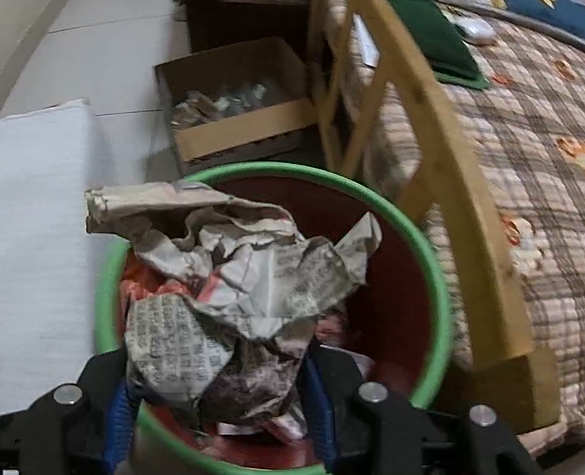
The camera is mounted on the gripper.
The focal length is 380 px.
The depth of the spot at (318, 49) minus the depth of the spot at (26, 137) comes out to 42.0 cm.
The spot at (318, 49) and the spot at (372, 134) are 39.8 cm apart.
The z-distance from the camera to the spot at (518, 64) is 59.6 cm.
